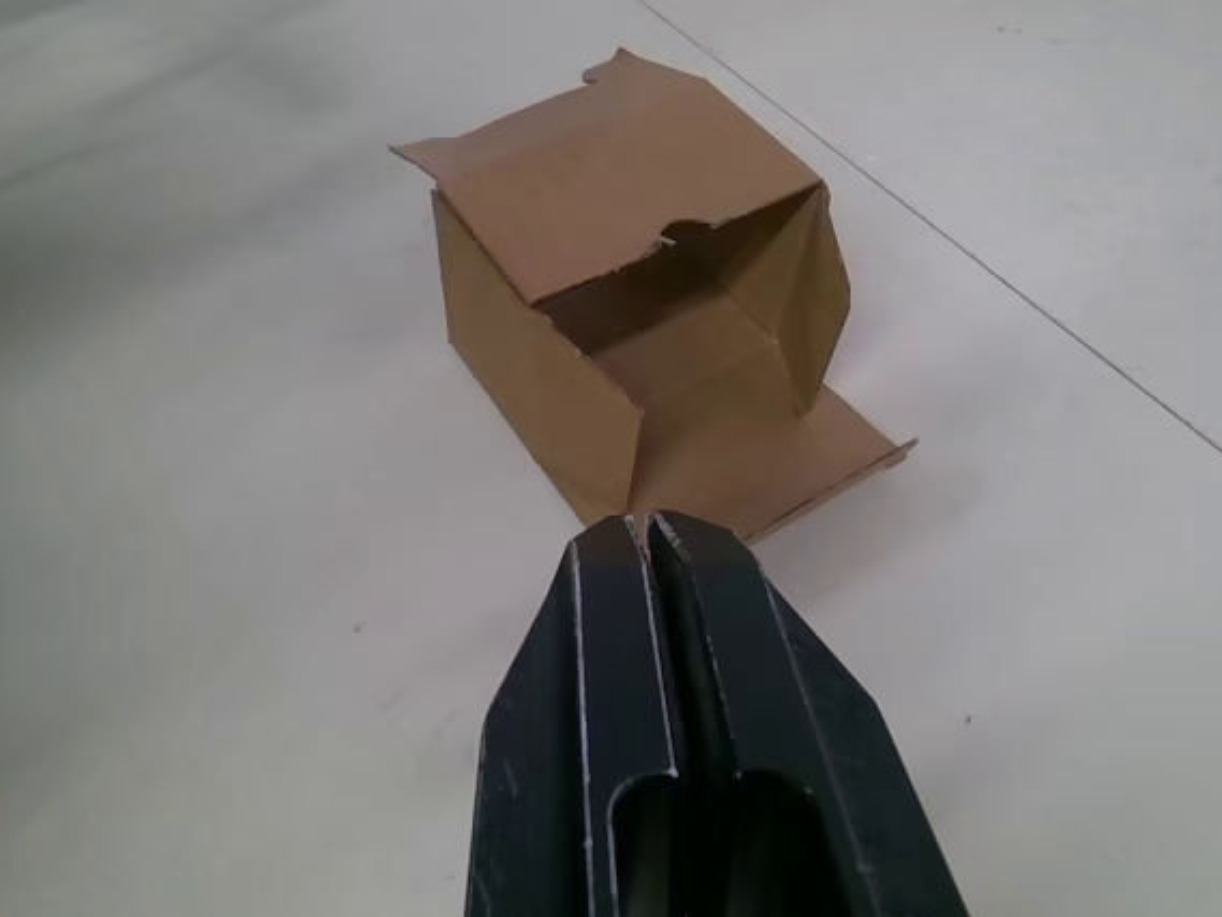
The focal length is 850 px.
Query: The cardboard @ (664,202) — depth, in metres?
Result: 0.239
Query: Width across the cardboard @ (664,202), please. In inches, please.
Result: 4.7
